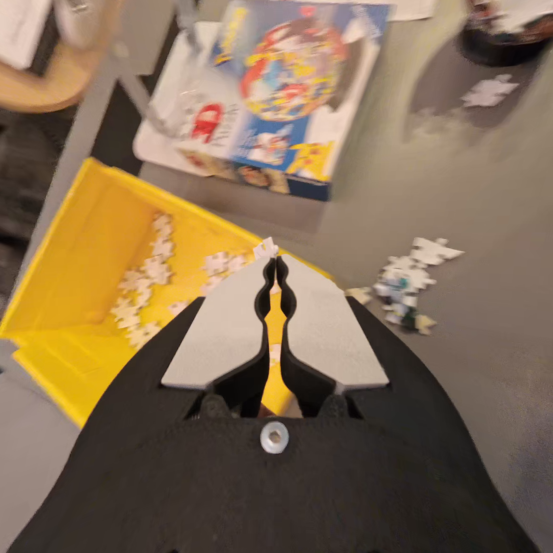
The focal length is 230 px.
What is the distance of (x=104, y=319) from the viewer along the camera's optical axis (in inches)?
13.34

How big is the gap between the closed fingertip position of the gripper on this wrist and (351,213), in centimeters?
16.4

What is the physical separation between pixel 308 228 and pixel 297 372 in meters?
0.23

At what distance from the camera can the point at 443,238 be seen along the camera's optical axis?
0.787 feet

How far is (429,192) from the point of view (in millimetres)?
248

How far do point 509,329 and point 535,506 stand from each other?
14.9 cm

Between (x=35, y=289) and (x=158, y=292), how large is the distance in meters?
0.12

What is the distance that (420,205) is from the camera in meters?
0.25

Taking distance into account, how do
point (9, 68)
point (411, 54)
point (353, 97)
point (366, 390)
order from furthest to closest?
point (411, 54), point (353, 97), point (9, 68), point (366, 390)

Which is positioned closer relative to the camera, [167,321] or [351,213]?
[351,213]

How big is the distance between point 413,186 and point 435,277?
0.10m

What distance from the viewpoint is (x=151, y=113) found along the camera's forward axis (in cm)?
29.0

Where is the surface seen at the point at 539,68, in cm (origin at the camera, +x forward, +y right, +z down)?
(23.4, 26.6, -21.0)

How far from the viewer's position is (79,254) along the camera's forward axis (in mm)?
278

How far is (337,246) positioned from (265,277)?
18.2cm

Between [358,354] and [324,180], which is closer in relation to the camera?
[358,354]

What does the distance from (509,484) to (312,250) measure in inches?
10.96

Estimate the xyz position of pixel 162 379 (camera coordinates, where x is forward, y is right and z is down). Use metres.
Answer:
(0.064, -0.032, 0.029)

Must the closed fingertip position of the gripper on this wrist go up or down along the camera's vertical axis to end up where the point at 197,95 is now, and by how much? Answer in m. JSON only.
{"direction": "up", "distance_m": 0.205}

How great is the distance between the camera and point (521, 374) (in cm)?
21.1

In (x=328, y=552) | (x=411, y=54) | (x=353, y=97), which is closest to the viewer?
(x=328, y=552)

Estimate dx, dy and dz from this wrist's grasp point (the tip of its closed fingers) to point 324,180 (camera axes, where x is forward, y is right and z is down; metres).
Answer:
(0.088, 0.048, -0.085)

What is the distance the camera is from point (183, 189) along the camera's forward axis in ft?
1.09

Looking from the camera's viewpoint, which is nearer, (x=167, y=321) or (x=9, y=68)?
(x=9, y=68)

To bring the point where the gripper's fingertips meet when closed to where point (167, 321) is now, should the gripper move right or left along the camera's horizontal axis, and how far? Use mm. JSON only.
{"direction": "left", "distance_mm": 145}

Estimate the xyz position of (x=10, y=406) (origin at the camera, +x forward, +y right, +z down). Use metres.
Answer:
(0.381, -0.437, 0.213)

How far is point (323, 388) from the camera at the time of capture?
0.07 metres
